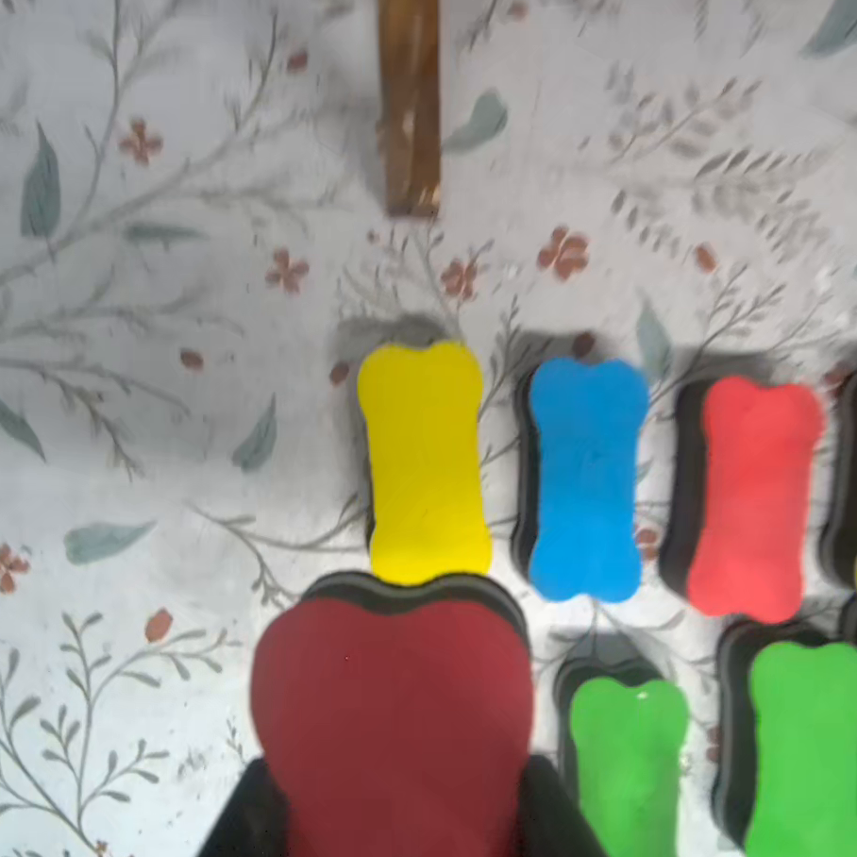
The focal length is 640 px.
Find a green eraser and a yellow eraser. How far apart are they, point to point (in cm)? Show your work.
Green eraser: at (810, 682), depth ≈ 19.9 cm
Yellow eraser: at (420, 388), depth ≈ 19.3 cm
Gap in the image plane ≈ 14.9 cm
Depth gap = 19.9 − 19.3 = 0.6 cm
Straight-line distance = √(gap in the image plane² + depth gap²) = √(14.9² + 0.6²) = 14.9 cm
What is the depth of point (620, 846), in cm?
19.9
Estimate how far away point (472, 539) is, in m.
0.196
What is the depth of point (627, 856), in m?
0.199
